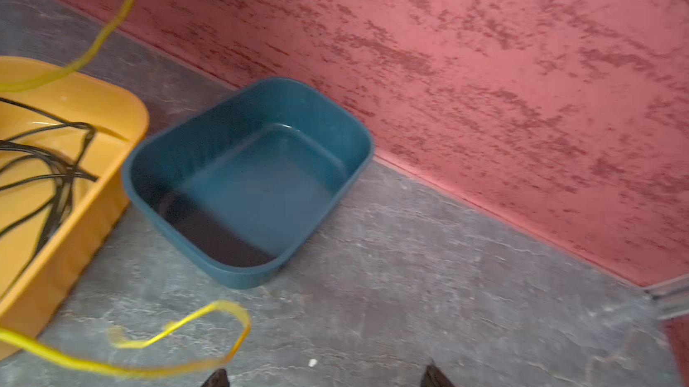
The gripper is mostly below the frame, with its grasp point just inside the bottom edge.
(1) Tell me how to nudge the arm so it's aiming right at the yellow tray seen at (82,98).
a) left by 24 cm, up by 7 cm
b) left by 24 cm, down by 7 cm
c) right by 24 cm, up by 7 cm
d) right by 24 cm, down by 7 cm
Solution: a
(2) Please find the distance between the blue bin seen at (239,179) and the gripper's fingertips.
a) 48 cm
b) 83 cm
c) 28 cm
d) 143 cm
Solution: c
(3) i need the depth for the yellow tray seen at (82,98)
a) 109 cm
b) 28 cm
c) 14 cm
d) 55 cm
Solution: b
